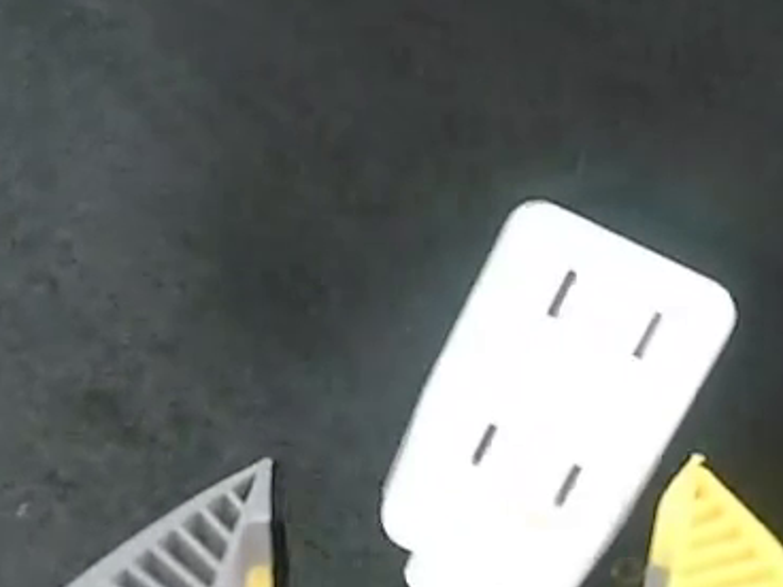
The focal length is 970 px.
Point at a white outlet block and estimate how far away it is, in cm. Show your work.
Position in the image: (562, 405)
Endpoints: (429, 373), (648, 482)
Size in pixels = sqrt((648 - 429)^2 + (482 - 373)^2) = 245 px
True size: about 3.2 cm
Distance = focal length * true size / size in pixels = 970 * 3.2 / 245 = 12.7 cm
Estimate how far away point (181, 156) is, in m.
0.139
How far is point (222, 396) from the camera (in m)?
0.144
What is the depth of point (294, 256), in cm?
14.0
